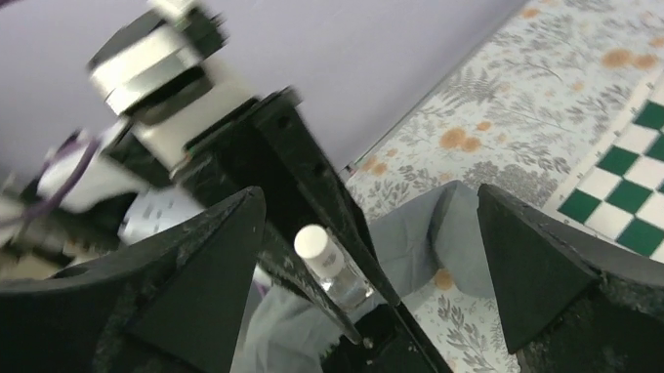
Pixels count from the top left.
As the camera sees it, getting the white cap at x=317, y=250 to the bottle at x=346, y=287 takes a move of 1.1cm right, 2.5cm down and 2.4cm forward.
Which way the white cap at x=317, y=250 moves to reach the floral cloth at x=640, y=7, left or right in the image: right.
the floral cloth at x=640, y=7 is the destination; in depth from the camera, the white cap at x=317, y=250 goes farther
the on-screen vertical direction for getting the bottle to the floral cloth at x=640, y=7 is up
